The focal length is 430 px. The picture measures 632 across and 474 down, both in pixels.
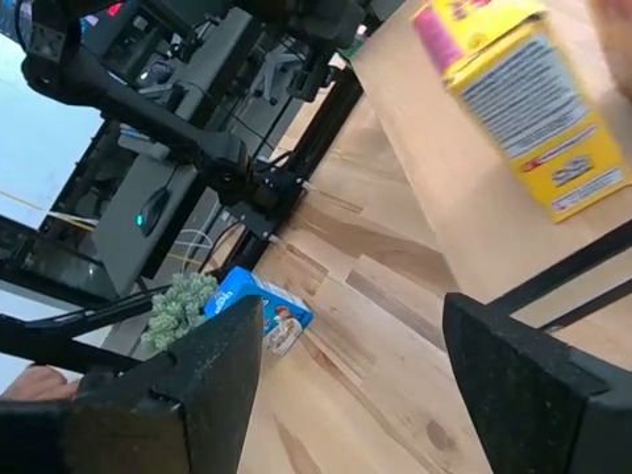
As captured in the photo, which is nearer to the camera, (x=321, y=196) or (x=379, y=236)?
(x=379, y=236)

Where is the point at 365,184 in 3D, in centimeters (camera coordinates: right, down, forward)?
(7.4, -7.7, 63.4)

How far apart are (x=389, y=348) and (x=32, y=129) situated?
3467mm

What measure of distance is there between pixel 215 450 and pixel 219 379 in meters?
0.012

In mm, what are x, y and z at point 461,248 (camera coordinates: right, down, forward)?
(96, 7, 281)

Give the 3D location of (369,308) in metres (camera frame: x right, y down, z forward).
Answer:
(0.065, 0.087, 0.520)

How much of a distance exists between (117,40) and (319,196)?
81.0cm

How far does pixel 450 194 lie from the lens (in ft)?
1.011

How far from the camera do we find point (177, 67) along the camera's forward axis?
4.310 feet

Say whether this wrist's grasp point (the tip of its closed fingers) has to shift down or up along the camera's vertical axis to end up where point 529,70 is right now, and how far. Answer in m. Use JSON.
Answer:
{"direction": "up", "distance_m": 0.089}

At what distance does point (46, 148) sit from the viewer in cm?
312.6

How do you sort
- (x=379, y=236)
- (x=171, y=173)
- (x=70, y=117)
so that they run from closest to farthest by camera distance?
(x=379, y=236), (x=171, y=173), (x=70, y=117)

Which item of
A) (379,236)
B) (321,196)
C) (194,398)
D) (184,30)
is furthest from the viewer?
(184,30)

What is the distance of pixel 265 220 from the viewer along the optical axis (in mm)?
748

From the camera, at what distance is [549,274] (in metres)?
0.231

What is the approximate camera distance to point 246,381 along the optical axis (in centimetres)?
8.9

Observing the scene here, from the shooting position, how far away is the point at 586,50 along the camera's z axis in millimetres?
278

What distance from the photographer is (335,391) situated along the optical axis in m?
0.499

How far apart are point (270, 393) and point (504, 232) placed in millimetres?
423

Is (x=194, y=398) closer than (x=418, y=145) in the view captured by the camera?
Yes

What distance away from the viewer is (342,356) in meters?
0.516

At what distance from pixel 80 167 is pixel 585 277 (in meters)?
3.574

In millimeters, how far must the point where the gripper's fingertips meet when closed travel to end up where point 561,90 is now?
146

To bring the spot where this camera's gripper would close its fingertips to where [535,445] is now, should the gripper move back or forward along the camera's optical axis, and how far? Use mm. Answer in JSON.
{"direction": "back", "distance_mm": 40}

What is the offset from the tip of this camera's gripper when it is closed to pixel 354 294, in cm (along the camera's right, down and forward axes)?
(3.9, 5.5, 43.9)

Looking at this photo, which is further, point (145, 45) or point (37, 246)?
point (37, 246)
